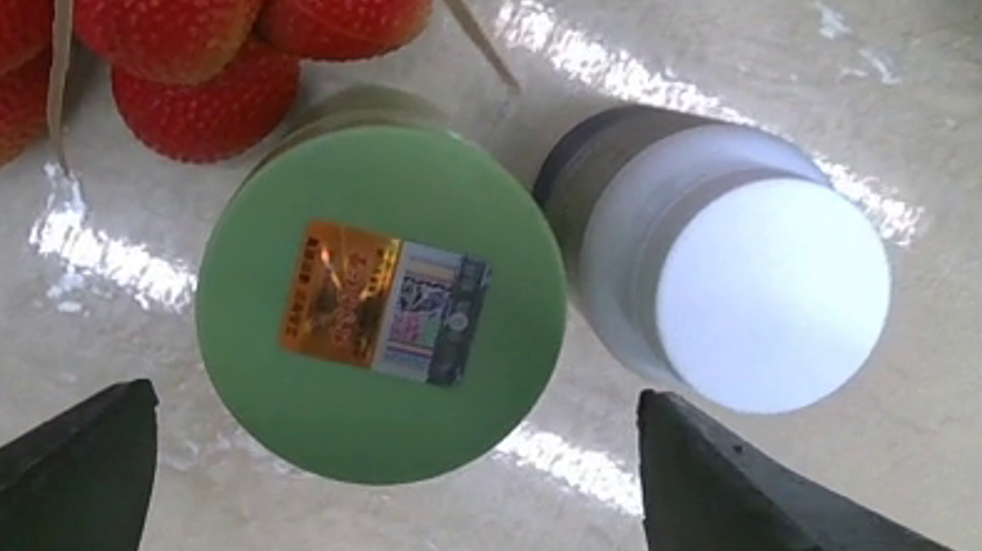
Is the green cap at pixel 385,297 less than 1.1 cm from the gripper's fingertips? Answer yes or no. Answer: no
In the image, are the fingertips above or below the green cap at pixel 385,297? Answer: below
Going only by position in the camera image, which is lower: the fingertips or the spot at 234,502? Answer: the spot at 234,502
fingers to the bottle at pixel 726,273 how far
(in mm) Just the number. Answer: 55
